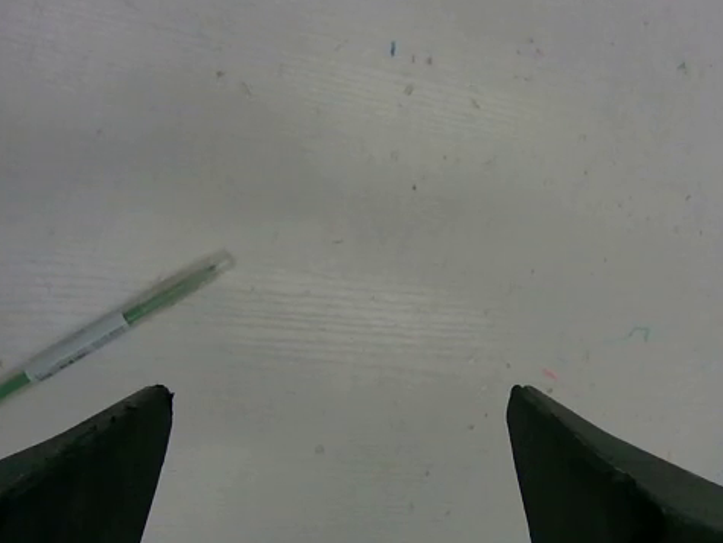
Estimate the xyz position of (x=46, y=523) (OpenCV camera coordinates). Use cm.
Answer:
(-4.7, 3.7, 8.7)

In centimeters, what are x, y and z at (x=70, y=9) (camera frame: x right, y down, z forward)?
(-11.5, -10.3, 24.0)

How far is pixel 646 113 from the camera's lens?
310 mm

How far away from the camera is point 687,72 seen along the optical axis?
1.019ft

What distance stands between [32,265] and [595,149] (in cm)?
27.6

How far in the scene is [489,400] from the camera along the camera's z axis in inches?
12.99

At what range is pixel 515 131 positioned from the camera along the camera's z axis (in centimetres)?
29.6

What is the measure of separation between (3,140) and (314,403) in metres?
0.181

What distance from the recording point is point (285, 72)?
26.4 cm

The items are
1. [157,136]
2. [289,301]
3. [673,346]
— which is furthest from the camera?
[673,346]

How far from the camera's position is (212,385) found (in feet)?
0.950

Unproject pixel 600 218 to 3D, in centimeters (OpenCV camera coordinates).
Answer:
(13.0, -2.9, 31.9)

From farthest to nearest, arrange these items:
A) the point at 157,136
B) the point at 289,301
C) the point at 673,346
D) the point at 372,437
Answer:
1. the point at 673,346
2. the point at 372,437
3. the point at 289,301
4. the point at 157,136

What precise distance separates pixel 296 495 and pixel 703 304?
0.265 m

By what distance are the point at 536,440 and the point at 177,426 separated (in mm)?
215

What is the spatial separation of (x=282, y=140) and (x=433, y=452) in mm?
187

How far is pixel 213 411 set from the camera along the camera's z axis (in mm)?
293

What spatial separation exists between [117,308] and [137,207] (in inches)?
1.84

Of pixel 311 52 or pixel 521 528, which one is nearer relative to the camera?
pixel 311 52

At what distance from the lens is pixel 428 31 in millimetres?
274

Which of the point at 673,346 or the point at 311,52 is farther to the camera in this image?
the point at 673,346

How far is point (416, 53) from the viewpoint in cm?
27.6

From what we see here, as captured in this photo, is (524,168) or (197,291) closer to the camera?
(197,291)
